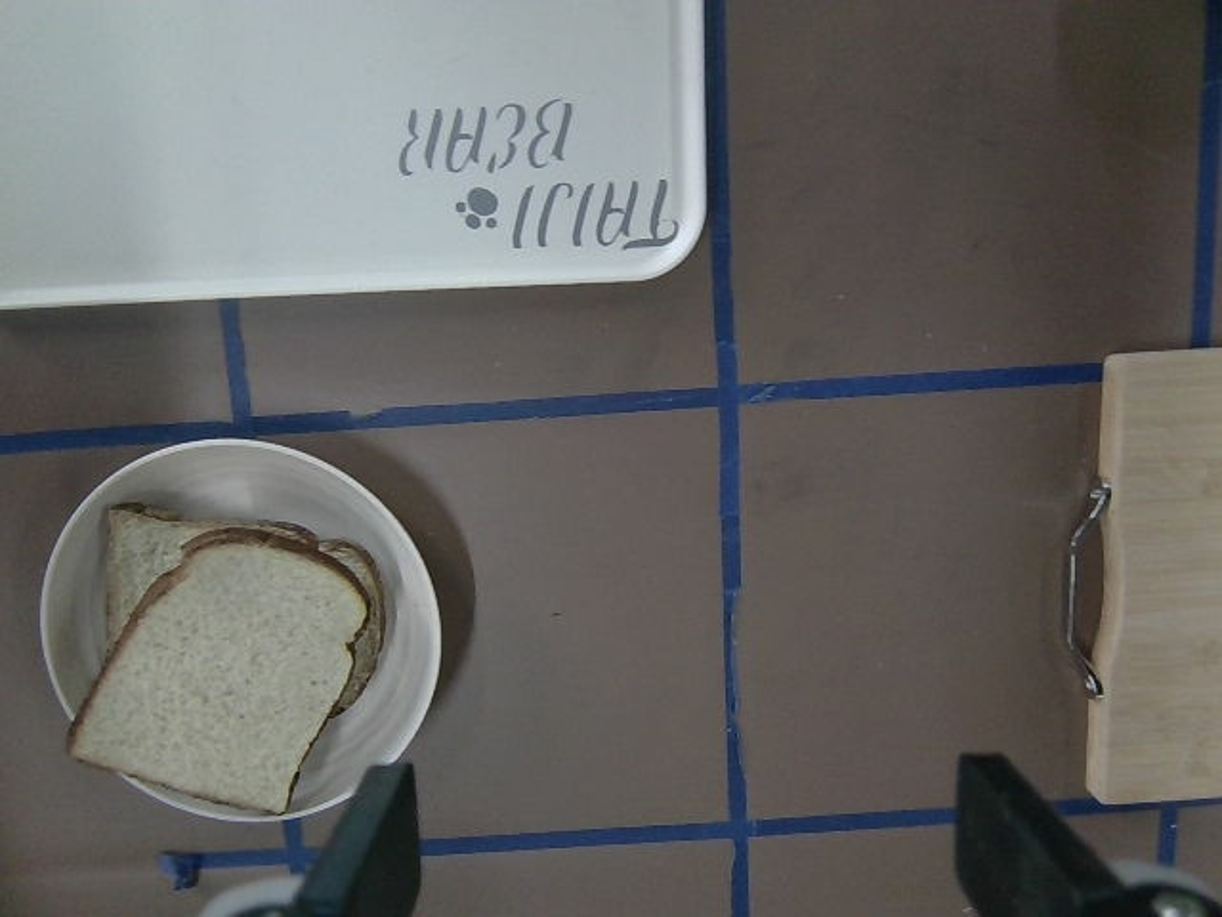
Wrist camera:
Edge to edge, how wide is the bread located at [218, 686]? Just about 10.1 cm.
